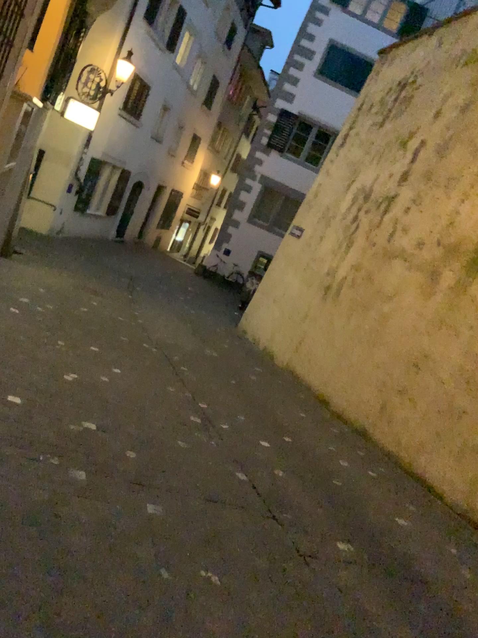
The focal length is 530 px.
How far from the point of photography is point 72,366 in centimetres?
467

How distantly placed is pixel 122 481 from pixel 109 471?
0.10 metres

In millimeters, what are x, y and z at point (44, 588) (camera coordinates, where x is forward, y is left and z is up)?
(1893, 690, -984)

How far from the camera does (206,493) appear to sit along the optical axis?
3363mm

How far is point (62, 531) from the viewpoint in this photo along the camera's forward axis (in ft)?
7.42

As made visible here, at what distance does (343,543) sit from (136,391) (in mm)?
2314

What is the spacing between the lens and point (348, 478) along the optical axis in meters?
4.84

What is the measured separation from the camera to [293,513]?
3.61 metres

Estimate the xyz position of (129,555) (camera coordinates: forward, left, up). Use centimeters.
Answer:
(231, 47, -106)

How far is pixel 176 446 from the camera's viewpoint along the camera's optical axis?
396 cm

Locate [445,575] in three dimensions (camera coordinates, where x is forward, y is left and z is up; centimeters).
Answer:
(349, -137, -173)

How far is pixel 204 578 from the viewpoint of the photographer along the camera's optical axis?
7.86 ft

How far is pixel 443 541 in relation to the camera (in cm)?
417

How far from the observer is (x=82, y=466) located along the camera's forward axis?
294 centimetres
